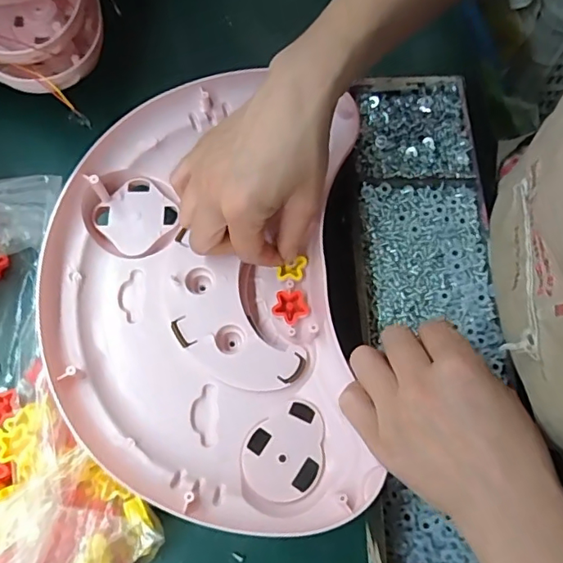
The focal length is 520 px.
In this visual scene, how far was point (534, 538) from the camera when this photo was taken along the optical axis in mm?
251

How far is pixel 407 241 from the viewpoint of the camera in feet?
1.335

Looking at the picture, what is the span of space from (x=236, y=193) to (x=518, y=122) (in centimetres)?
81.1

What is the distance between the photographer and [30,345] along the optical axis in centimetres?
41.1

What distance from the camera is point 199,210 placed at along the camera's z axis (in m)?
0.364

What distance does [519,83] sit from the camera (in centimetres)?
124.3

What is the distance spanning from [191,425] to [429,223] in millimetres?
235

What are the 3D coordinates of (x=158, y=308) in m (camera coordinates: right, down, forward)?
(-0.090, 0.020, 0.383)

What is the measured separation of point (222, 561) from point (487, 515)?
0.206 meters

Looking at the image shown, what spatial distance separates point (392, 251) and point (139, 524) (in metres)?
0.261

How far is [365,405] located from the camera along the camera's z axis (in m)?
0.304

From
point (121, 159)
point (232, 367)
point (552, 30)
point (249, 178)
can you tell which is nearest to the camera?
point (249, 178)

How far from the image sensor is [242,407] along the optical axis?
1.180 feet

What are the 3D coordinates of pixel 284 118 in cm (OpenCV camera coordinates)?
(0.2, -10.0, 31.8)

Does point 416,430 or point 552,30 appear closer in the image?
point 416,430

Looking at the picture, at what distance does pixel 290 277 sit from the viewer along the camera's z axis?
404 mm

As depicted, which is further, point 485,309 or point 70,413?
point 485,309

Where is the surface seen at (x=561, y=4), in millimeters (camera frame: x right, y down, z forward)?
(549, -543, 1022)

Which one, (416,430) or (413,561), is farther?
(413,561)

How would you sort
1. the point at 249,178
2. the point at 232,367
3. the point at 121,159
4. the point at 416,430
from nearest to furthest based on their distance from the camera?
the point at 416,430
the point at 249,178
the point at 232,367
the point at 121,159

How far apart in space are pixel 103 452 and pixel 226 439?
0.259ft

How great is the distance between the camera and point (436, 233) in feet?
1.339

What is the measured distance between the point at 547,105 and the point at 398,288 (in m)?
1.102
